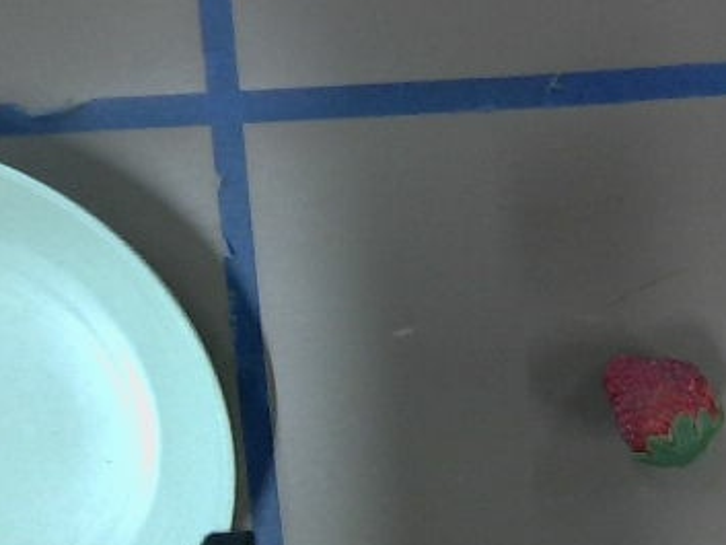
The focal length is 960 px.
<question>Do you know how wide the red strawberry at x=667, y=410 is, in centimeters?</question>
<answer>3.2 centimeters</answer>
